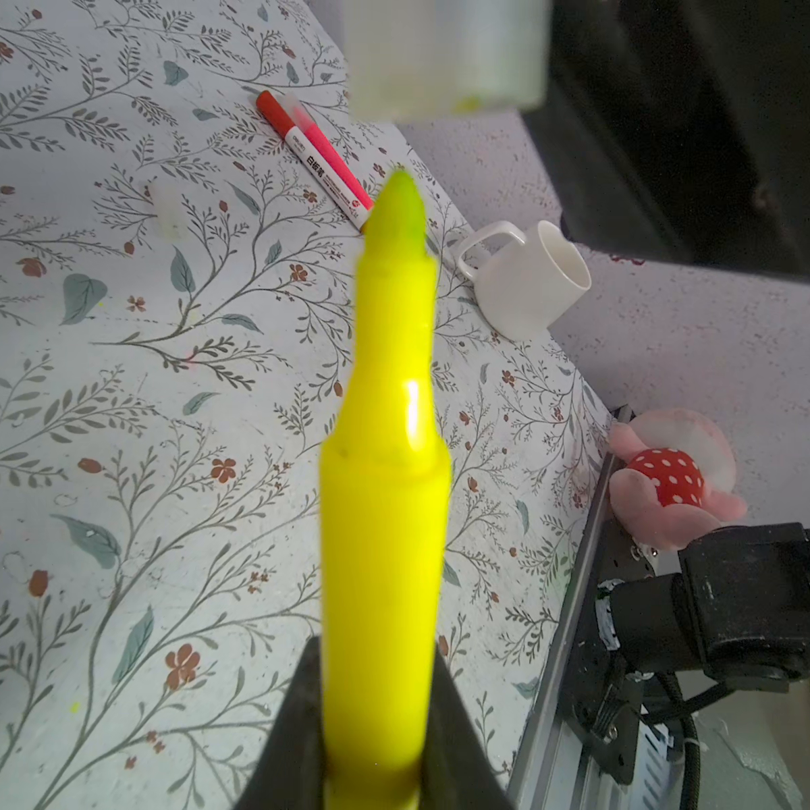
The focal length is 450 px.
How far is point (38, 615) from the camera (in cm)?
18.0
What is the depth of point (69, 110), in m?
0.290
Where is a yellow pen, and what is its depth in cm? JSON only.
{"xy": [383, 468], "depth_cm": 5.1}
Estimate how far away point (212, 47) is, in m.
0.407
